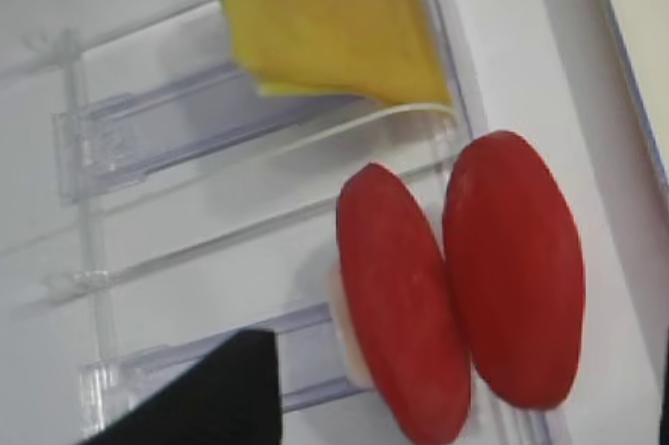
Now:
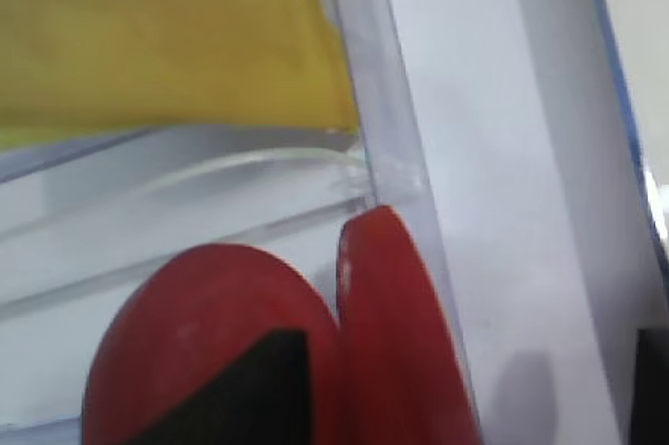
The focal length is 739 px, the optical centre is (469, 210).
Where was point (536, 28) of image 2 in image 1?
[562, 42]
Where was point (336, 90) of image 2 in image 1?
[434, 82]
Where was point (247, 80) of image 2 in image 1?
[389, 69]
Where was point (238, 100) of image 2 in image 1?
[385, 79]
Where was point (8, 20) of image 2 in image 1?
[275, 19]
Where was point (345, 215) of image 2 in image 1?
[434, 172]
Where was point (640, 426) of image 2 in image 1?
on the gripper
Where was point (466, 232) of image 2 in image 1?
hidden
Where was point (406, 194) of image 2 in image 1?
hidden
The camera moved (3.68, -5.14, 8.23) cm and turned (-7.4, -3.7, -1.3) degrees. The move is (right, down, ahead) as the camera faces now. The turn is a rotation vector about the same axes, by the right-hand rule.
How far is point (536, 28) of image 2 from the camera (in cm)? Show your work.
Same point in image 1: (562, 42)
Lens distortion: small
Corrected for the turn = (562, 42) rotated by (7.4, 3.7, 1.3) degrees = (621, -62)
Shift in y = -62 - 28 = -90 px
Pixels from centre = -62 - 210 = -272 px
Depth = (focal length * move down - pixels from centre * move ahead) / shift = (739 * (-5.14) - (-272) * 8.23) / (-90) = (-3798.46 - (-2238.56)) / (-90) = -1559.9 / (-90) = 17.3 cm
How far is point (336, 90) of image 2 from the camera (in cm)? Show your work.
Same point in image 1: (434, 82)
Lens distortion: small
Corrected for the turn = (434, 82) rotated by (7.4, 3.7, 1.3) degrees = (486, -19)
Shift in x = 486 - 336 = 150 px
Pixels from centre = 486 - 469 = 17 px
Depth = (focal length * move right - pixels from centre * move ahead) / shift = (739 * 3.68 - 17 * 8.23) / 150 = (2719.52 - 139.91) / 150 = 2579.61 / 150 = 17.2 cm
